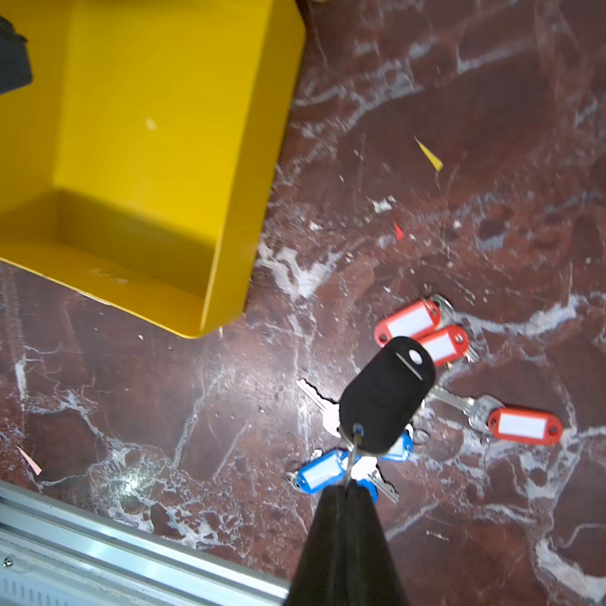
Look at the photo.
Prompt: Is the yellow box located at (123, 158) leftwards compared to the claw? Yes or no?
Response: Yes

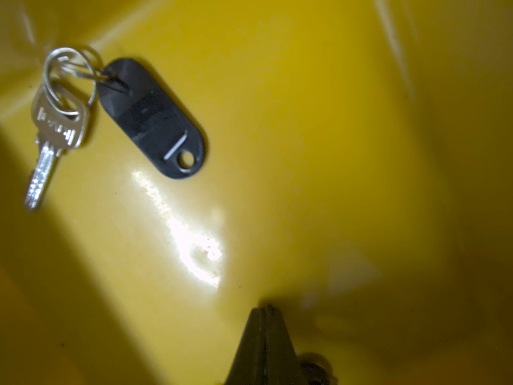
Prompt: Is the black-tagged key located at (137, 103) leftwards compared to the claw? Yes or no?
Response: Yes

